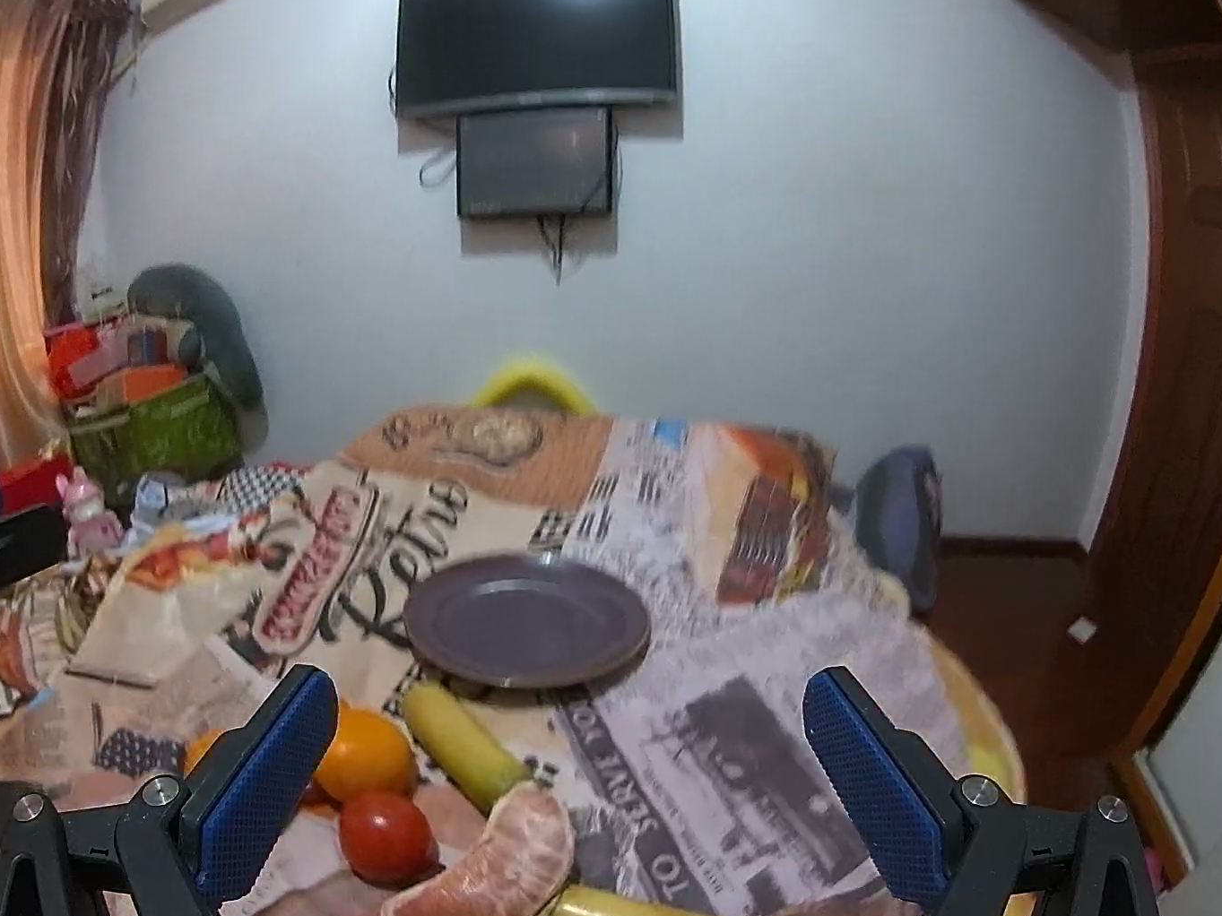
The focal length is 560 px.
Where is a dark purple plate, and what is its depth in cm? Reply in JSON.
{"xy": [528, 621], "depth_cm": 44.4}
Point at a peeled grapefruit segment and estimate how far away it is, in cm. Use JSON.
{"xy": [492, 868], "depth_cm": 21.1}
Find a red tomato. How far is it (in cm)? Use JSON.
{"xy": [386, 833], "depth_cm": 22.7}
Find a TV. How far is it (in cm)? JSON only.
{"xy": [537, 43], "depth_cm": 99.3}
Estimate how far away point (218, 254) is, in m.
1.351
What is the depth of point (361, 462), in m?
0.670
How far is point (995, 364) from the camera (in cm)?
127.4
